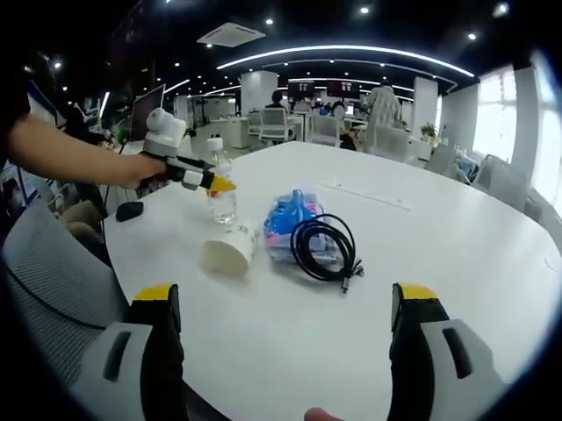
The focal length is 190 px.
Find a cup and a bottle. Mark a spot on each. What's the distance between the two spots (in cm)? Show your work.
Cup: pixel (226, 254), depth ≈ 25.1 cm
Bottle: pixel (221, 201), depth ≈ 34.8 cm
Offset in the image plane ≈ 9.0 cm
Depth offset = 34.8 - 25.1 = 9.7 cm
Straight-line distance = √(offset in the image plane² + depth offset²) = √(9.0² + 9.7²) = 13.2 cm
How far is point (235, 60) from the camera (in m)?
4.027
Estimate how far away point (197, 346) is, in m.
0.158
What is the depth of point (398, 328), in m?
0.062
